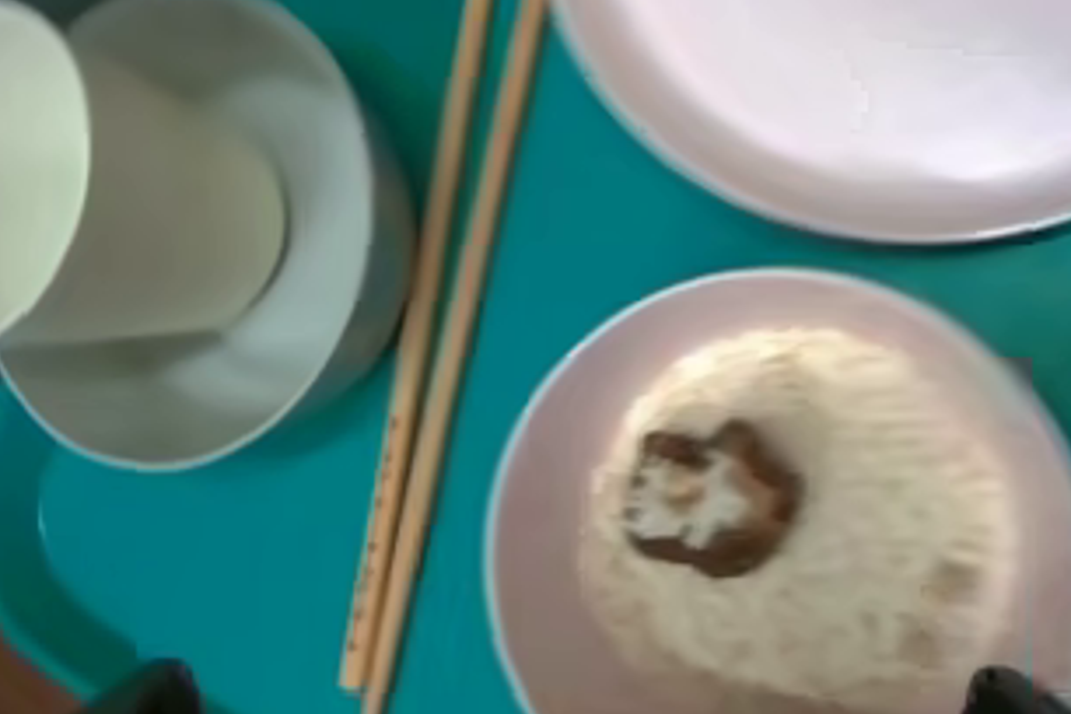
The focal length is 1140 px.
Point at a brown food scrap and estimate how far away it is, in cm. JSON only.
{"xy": [712, 491], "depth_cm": 24.3}
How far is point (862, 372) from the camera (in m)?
0.24
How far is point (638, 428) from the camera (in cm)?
25.2
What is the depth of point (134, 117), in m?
0.25
